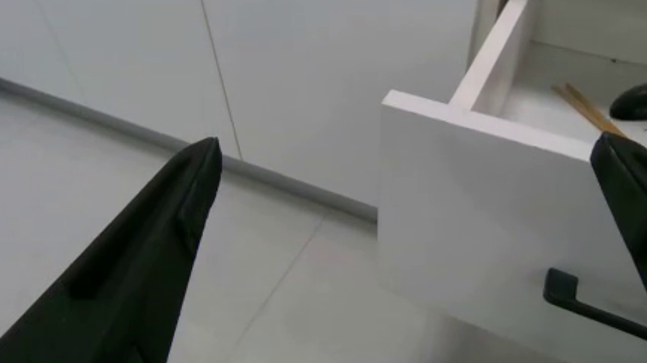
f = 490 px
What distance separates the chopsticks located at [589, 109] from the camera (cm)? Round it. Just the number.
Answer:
55
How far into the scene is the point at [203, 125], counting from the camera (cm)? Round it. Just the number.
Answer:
86
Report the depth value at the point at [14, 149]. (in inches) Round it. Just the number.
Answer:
43
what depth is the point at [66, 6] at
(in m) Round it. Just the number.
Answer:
0.84
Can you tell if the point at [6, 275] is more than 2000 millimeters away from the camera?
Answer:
Nope
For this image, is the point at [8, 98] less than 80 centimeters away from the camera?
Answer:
Nope
